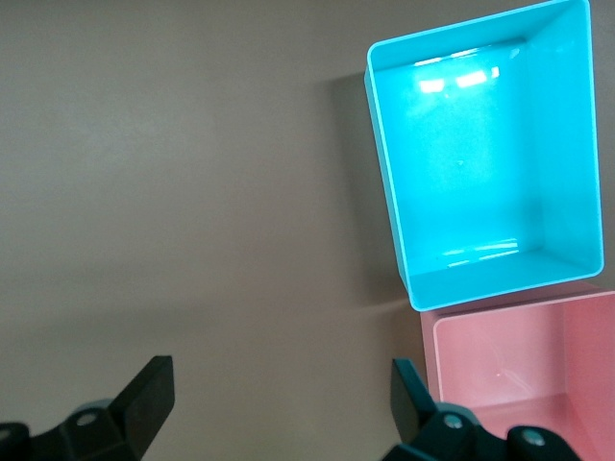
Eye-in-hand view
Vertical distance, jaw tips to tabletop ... 38 centimeters.
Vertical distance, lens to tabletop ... 53 centimeters.
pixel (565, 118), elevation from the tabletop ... 6 centimeters.
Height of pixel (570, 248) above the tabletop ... 5 centimeters.
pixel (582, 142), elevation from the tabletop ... 9 centimeters.
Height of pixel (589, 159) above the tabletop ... 10 centimeters.
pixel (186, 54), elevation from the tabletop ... 0 centimeters.
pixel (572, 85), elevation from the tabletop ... 8 centimeters.
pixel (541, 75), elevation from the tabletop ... 2 centimeters.
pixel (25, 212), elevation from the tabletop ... 0 centimeters.
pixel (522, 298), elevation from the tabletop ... 8 centimeters.
